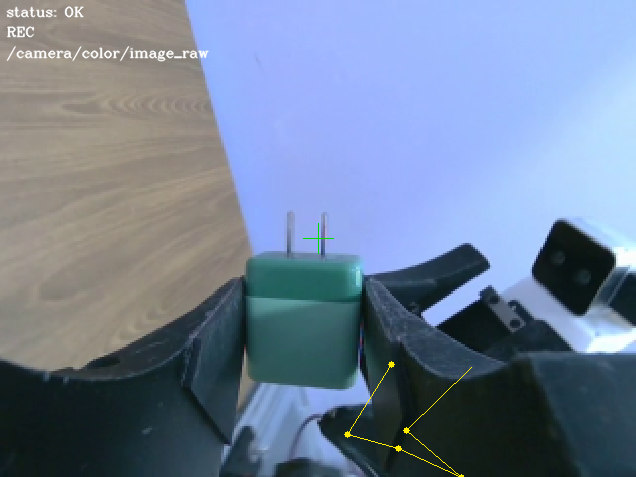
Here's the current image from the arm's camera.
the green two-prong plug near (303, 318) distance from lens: 13cm
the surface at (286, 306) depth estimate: 13cm
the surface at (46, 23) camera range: 33cm
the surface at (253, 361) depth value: 13cm
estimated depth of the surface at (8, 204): 28cm
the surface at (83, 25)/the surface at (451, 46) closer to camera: the surface at (83, 25)
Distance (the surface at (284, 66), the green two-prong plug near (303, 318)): 55cm
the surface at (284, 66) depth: 59cm
